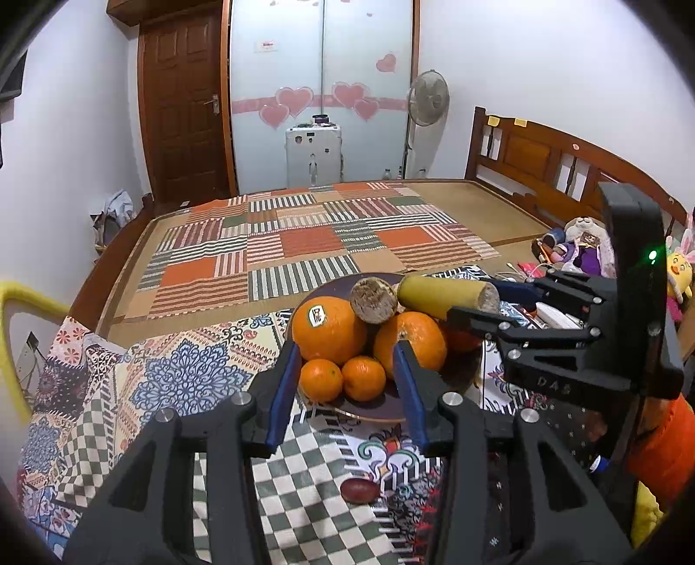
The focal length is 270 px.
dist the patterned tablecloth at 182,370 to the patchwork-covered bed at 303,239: 0.639 m.
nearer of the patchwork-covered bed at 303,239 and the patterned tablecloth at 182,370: The patterned tablecloth.
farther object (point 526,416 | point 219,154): Point 219,154.
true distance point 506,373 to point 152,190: 2.959 m.
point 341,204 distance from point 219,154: 1.813 m.
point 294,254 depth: 0.764 m.
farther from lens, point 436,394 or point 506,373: Point 506,373.
